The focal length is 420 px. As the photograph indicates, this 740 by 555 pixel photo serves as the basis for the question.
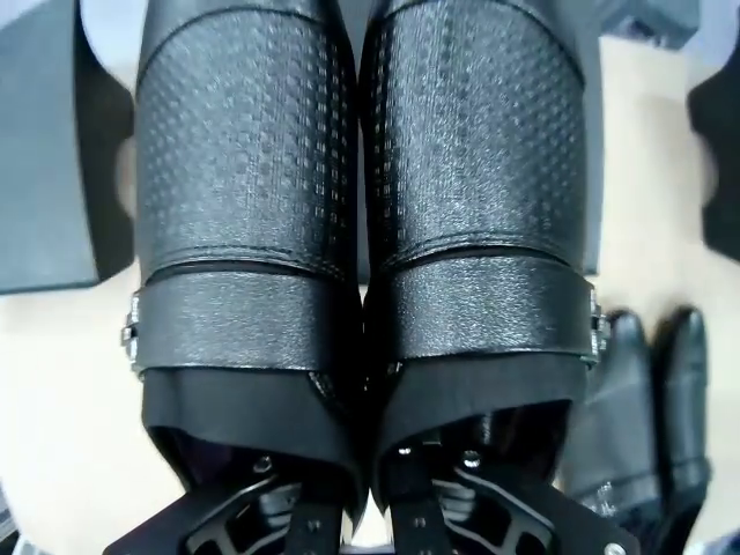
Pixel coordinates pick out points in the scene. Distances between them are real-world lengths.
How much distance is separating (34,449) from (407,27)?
556 millimetres

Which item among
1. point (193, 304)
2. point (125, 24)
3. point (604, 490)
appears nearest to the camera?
point (193, 304)

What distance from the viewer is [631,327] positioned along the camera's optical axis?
0.299 metres

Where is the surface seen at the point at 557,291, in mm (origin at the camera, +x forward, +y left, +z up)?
(98, -47, -2)

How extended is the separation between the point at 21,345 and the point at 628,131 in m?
0.666

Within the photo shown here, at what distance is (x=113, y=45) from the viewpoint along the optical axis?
0.332 m

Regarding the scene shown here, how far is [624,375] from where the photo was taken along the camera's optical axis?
11.65 inches

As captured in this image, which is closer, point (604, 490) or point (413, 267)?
point (413, 267)

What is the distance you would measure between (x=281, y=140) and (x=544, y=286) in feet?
0.243

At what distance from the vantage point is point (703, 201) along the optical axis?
32.4 cm

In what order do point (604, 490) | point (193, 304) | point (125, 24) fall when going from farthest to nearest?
point (125, 24)
point (604, 490)
point (193, 304)

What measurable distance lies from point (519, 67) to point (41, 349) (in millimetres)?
483

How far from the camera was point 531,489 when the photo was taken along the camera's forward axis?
0.278 ft

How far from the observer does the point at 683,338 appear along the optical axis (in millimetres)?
298

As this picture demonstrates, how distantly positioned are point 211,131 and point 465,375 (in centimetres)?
8.6

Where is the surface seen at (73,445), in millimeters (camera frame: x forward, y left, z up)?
(355, 326, -178)

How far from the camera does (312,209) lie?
10.2 centimetres

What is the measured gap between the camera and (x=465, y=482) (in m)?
0.093

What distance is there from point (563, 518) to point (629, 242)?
333mm

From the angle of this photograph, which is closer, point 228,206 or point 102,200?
point 228,206

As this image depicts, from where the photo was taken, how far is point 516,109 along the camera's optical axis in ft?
0.325

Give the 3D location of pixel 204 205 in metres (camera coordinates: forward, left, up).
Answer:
(0.096, 0.040, 0.019)

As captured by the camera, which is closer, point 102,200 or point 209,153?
point 209,153
